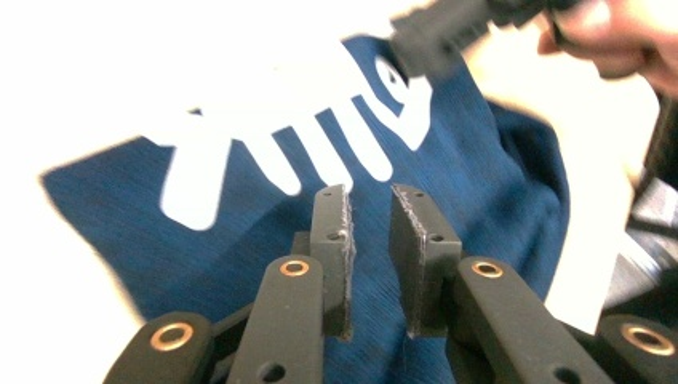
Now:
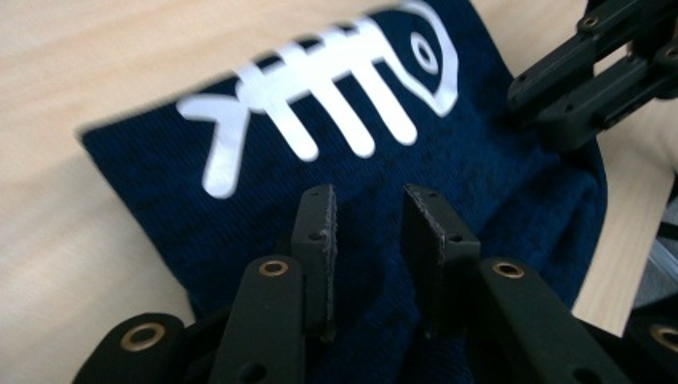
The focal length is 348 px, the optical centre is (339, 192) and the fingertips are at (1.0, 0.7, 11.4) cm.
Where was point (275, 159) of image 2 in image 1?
[255, 191]
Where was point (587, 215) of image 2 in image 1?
[550, 231]
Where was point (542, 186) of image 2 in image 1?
[507, 207]
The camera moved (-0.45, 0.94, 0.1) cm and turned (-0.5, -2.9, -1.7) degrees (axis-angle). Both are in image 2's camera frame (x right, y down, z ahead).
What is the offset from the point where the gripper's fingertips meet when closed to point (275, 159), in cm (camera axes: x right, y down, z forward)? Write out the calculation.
Match in image 1: (255, 191)
Lens distortion: small
With the camera's turn undone = (255, 191) rotated by (0.5, 2.9, 1.7) degrees = (274, 186)
Shift in y = 186 − 159 = 27 px
Pixels from centre = 186 − 192 = -6 px
Depth = (focal length × move down − pixels from centre × move ahead) ÷ shift = (348 × 0.94 − (-6) × 0.1) ÷ 27 = (327.12 − (-0.6)) ÷ 27 = 327.72 ÷ 27 = 12.1 cm
Right of the camera = (x − centre x) × depth ÷ focal length = (275 − 339) × 12.1 ÷ 348 = -2.2 cm
Down from the camera = (y − centre y) × depth ÷ focal length = (159 − 192) × 12.1 ÷ 348 = -1.1 cm
From the fingertips = (right, down, depth) − fingertips = (-2.2, -1.1, 12.1) − (1.0, 0.7, 11.4) = (-3.2, -1.8, 0.7) cm
If I closed now, would that point be between the fingertips? maybe
